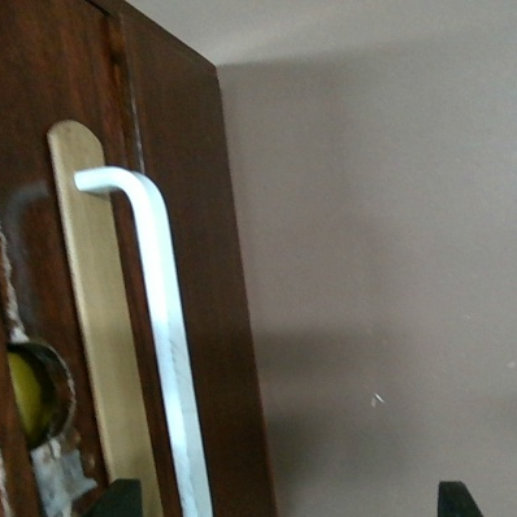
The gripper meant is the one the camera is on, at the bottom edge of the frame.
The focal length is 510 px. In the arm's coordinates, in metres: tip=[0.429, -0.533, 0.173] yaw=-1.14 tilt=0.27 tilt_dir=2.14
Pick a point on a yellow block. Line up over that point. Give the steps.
Yellow block: pixel (27, 390)
Where the gripper would land: (377, 375)
Gap right in the picture ≈ -0.090 m
Gap up in the picture ≈ 0.037 m (measured in the arm's xy plane; from this camera angle, the point appears below the landing spot)
Picture right, in the arm's axes = (cos(yaw), sin(yaw)) = (cos(-1.14), sin(-1.14)) = (0.418, -0.909)
Picture up, in the arm's axes = (-sin(yaw), cos(yaw)) = (0.909, 0.418)
Move = gap right × picture right + gap up × picture up = -0.090 × (0.418, -0.909) + 0.037 × (0.909, 0.418) = (-0.004, 0.097) m
Goal = tip + move = (0.429, -0.533) + (-0.004, 0.097) = (0.425, -0.436) m
Length of the move = √((-0.004)² + 0.097²) = 0.097 m
Lined up before moving (within 0.02 m)? 0.097 ≥ 0.02, so no
